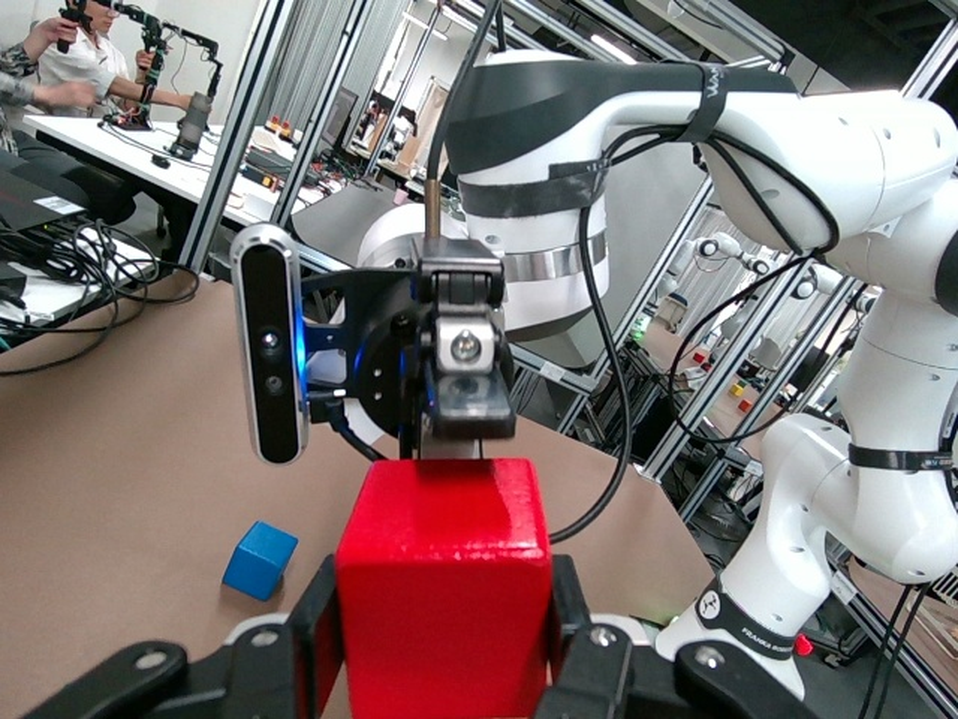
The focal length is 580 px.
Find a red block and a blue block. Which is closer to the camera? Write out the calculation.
Red block: at (443, 560), depth ≈ 13.1 cm
Blue block: at (261, 554), depth ≈ 57.8 cm
Comparison: 13.1 < 57.8
Closer: red block
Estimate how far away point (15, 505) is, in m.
0.550
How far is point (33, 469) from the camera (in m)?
0.594
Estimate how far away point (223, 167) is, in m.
1.118
